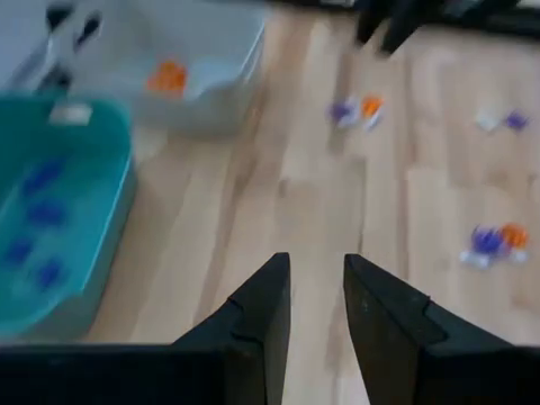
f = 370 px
camera range to the spot at pixel [275, 56] - 489 mm
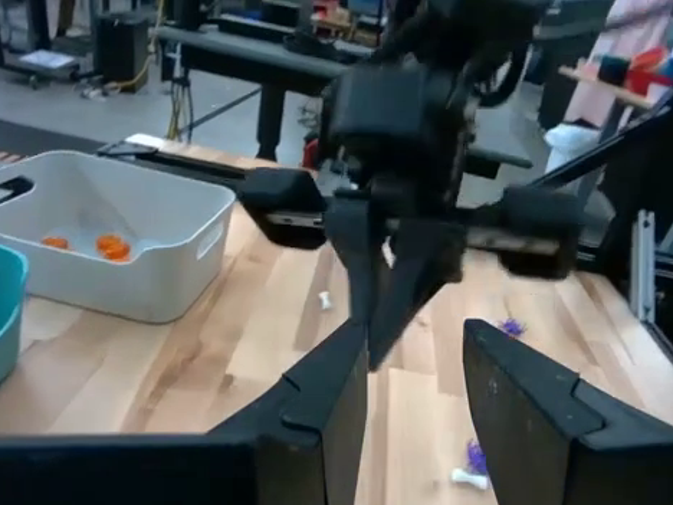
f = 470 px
camera range to the spot at pixel [632, 66] - 2289 mm
